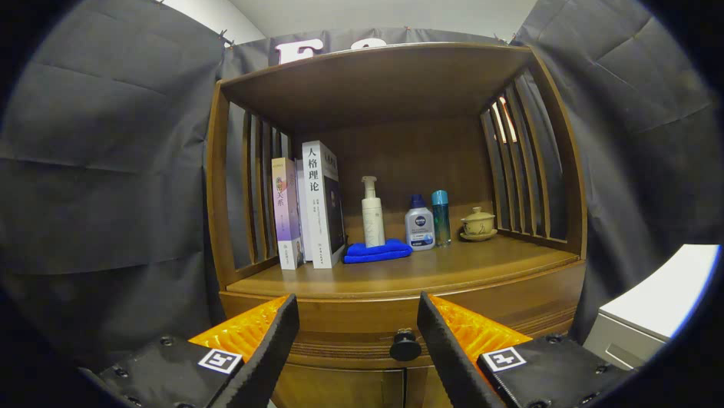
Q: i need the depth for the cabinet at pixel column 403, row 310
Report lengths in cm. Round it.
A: I'd say 28 cm.
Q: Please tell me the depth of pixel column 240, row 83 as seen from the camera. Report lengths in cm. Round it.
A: That's 35 cm.
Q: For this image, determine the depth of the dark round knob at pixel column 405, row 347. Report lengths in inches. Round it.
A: I'd estimate 10 in.
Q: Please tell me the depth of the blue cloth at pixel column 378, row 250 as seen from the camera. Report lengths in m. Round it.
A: I'd estimate 0.48 m.
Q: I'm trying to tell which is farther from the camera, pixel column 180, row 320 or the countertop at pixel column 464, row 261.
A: Farther: pixel column 180, row 320
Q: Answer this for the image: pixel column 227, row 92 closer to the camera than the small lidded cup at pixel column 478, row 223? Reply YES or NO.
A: YES
